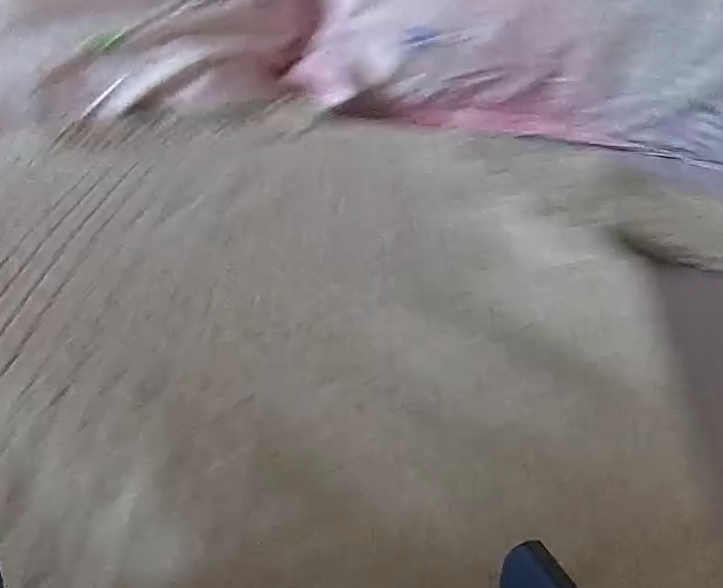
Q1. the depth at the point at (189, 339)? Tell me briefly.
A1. 198 millimetres from the camera.

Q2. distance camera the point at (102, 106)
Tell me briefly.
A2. Around 425 millimetres.

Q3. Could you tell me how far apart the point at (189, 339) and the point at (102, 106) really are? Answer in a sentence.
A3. That's roughly 315 millimetres.

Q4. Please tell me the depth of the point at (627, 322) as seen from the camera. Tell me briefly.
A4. Roughly 208 millimetres.

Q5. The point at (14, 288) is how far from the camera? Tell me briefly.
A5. Approximately 225 millimetres.

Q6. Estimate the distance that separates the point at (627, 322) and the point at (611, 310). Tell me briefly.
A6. 8 millimetres

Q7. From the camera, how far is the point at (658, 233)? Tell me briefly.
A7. Looks like 298 millimetres.

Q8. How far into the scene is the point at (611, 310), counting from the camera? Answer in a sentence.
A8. The depth is 214 millimetres.

